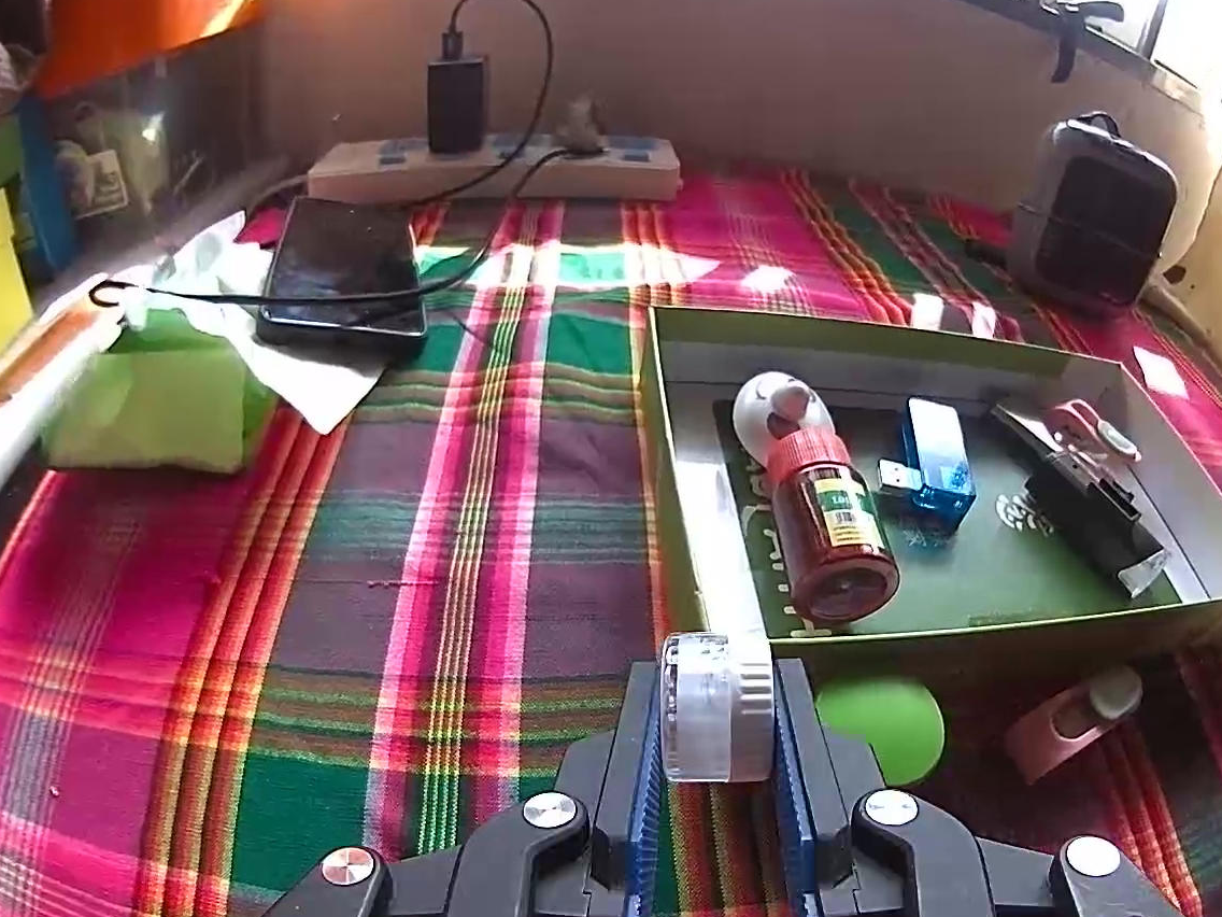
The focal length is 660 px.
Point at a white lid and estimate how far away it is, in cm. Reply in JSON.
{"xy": [716, 704], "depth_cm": 10.6}
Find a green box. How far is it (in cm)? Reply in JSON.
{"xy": [980, 639], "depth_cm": 15.9}
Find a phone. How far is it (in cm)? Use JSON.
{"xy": [340, 273], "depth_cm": 25.7}
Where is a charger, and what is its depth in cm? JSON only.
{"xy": [458, 106], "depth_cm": 35.6}
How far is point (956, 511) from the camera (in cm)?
22.8
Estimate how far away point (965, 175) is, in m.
0.53
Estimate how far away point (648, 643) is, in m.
0.18
